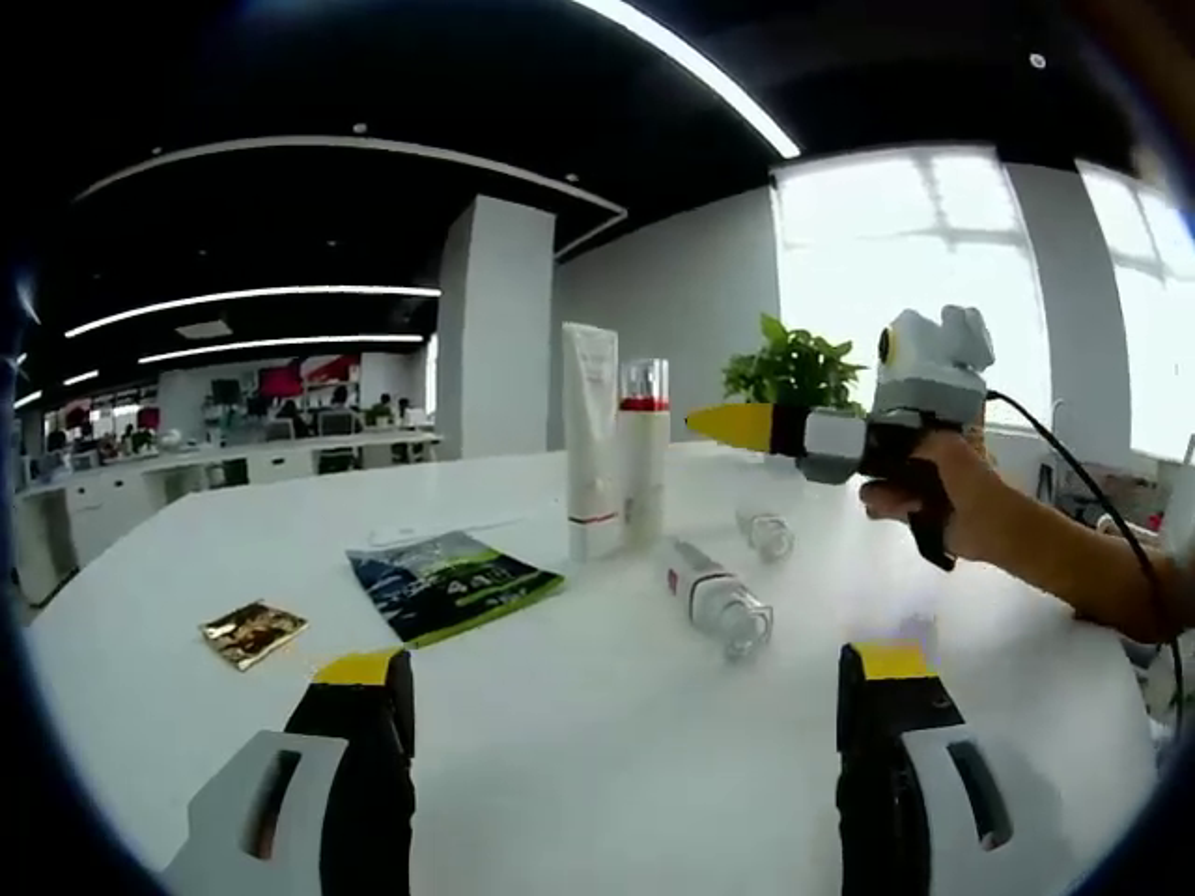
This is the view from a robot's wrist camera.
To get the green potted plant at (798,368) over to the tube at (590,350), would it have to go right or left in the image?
left
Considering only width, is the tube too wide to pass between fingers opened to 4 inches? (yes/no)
No.
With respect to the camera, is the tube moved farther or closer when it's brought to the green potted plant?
farther
